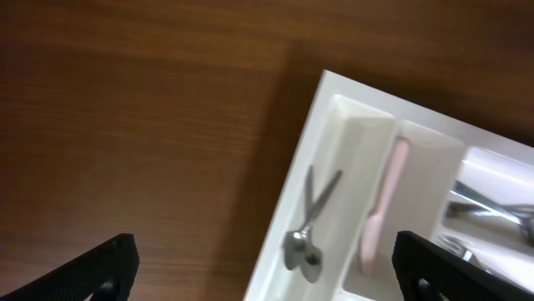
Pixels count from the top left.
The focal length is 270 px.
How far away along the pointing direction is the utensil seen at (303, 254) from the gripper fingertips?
0.176 metres
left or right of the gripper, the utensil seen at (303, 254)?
right
